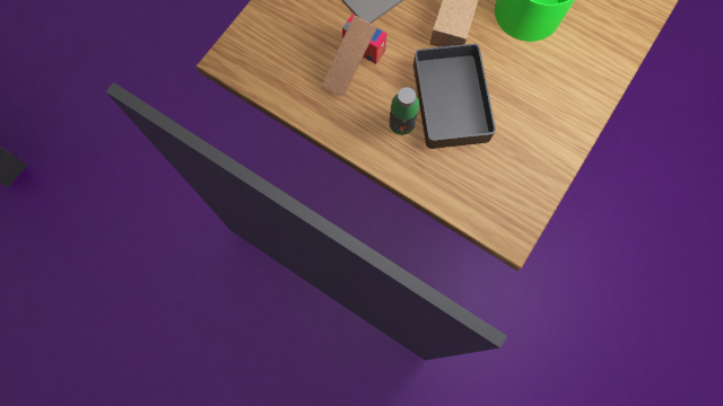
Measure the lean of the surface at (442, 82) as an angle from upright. around 90 degrees
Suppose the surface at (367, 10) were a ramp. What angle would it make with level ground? around 0 degrees
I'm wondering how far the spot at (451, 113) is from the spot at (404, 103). around 0.15 meters
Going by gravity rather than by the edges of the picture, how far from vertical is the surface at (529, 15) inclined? around 1 degree
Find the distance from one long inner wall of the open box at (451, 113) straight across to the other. around 0.11 meters
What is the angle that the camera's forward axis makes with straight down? around 16 degrees
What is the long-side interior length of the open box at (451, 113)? around 0.18 meters
